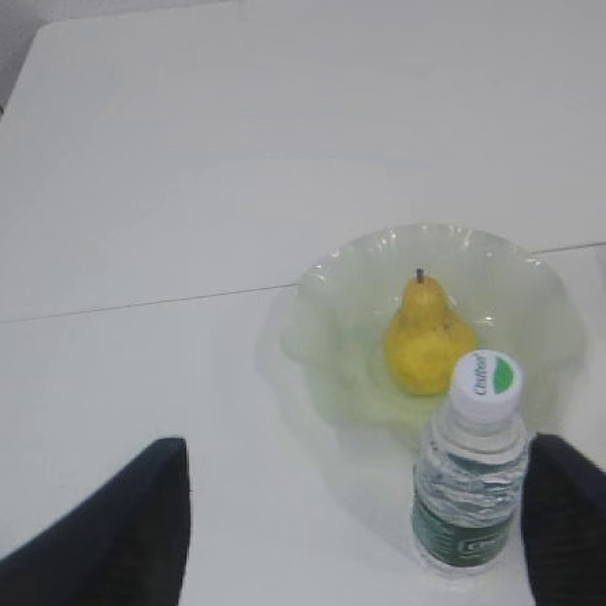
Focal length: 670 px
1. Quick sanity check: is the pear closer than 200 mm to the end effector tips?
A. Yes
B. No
B
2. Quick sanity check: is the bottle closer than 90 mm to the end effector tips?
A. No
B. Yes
A
